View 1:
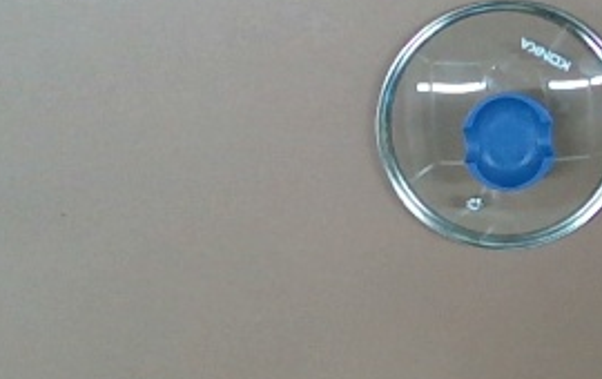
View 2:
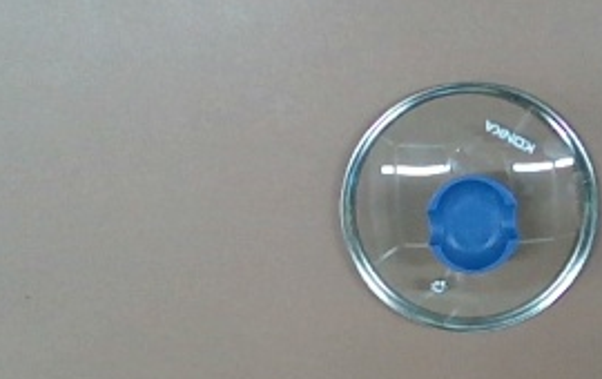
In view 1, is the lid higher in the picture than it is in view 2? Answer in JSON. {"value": "yes"}
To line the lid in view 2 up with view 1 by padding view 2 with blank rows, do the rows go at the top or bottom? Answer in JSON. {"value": "bottom"}
